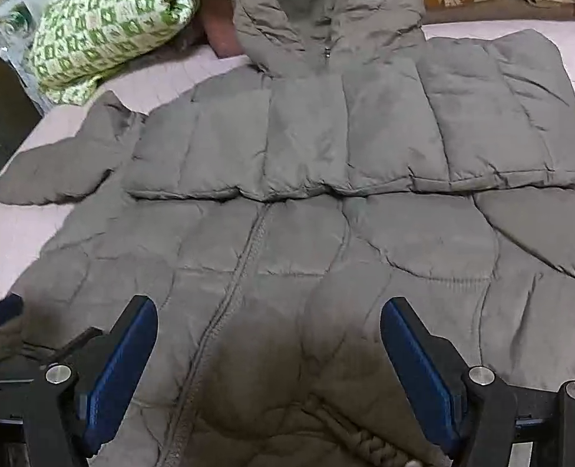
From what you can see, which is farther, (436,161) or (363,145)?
(363,145)

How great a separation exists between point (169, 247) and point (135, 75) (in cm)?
57.6

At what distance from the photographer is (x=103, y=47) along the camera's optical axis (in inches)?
23.43

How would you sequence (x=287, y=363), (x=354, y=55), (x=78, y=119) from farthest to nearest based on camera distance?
(x=78, y=119) > (x=354, y=55) > (x=287, y=363)

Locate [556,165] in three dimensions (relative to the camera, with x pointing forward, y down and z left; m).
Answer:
(0.188, -0.040, -0.179)

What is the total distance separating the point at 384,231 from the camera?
0.718ft

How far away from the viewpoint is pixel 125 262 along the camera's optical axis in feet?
0.894

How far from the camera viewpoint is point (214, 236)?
0.266 meters

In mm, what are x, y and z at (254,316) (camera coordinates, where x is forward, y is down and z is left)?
(207, 49, 19)

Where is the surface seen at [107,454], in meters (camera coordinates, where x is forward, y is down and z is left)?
(0.167, 0.136, 0.104)

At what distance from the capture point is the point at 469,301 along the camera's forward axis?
16.9 cm

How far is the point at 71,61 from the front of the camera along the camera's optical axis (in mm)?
635

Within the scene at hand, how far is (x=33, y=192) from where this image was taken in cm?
47.1

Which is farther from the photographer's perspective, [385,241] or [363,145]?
[363,145]

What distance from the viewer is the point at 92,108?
438 millimetres

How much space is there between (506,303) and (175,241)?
0.760 feet

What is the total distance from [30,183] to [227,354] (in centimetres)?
52.1

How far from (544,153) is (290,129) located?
203 millimetres

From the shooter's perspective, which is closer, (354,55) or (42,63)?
(354,55)

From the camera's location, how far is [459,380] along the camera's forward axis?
7.4 cm

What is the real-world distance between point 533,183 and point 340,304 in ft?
0.495

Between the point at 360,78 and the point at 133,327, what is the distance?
300mm

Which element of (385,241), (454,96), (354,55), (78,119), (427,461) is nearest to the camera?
(427,461)
